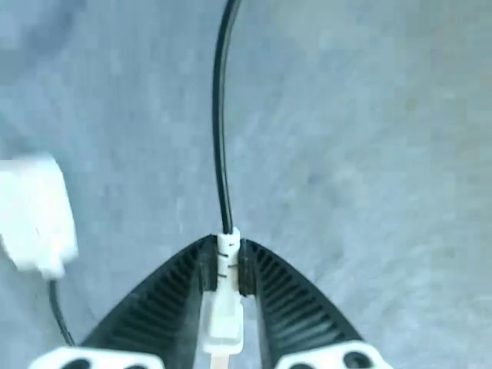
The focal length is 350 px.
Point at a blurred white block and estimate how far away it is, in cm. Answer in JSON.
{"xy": [34, 223], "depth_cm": 16.8}
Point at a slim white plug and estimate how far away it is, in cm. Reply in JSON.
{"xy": [223, 308], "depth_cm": 13.0}
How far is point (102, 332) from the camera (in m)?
0.082
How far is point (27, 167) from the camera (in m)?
0.165
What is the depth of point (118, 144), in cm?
17.8
